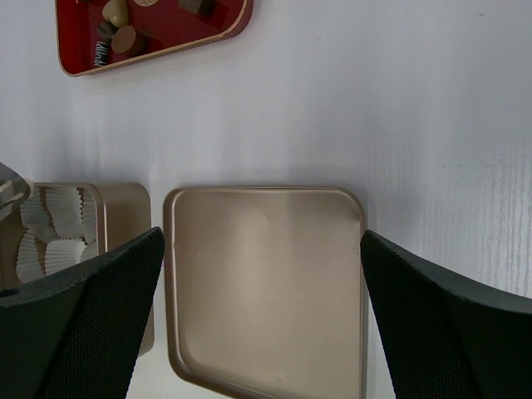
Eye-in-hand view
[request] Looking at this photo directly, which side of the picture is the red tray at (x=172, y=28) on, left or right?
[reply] Left
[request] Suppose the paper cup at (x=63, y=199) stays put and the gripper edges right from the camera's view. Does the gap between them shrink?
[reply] No
